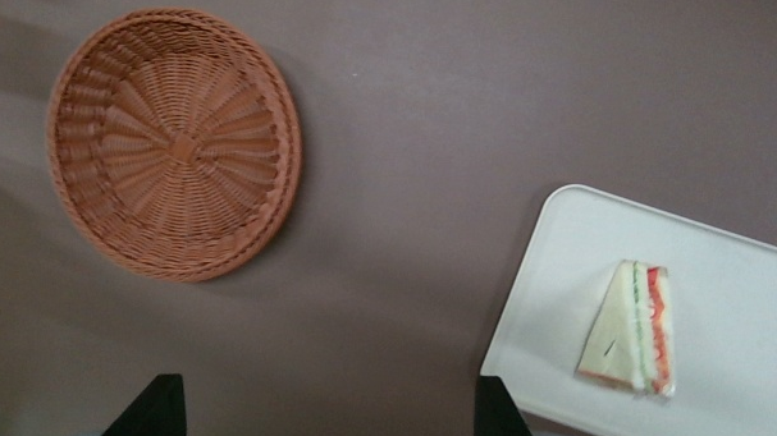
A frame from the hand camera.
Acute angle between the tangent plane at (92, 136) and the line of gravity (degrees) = 41
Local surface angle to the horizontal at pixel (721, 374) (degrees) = 1
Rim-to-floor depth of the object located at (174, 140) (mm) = 43
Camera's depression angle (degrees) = 81
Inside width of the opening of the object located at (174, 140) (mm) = 272
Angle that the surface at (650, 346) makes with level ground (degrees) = 48
